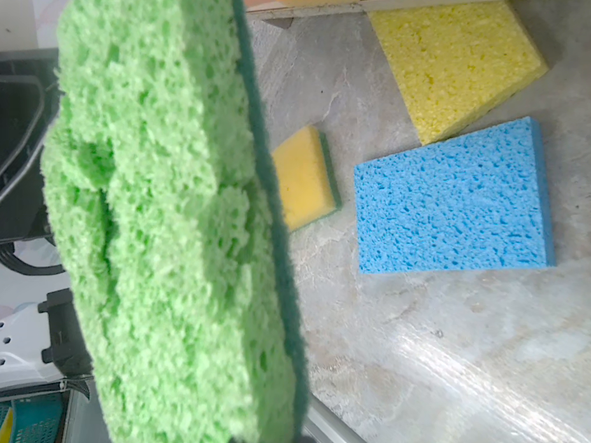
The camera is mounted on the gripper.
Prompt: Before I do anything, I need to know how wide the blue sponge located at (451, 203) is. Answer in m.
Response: Something like 0.075m.

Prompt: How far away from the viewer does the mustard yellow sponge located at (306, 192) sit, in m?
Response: I'd say 0.354m.

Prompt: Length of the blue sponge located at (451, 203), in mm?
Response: That's around 122mm.

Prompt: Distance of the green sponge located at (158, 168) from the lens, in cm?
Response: The camera is 9.7cm from the green sponge located at (158, 168).

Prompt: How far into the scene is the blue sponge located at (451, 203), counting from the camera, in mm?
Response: Depth: 266mm.

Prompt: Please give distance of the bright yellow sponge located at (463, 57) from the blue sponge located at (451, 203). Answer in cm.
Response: It's about 8.5cm.

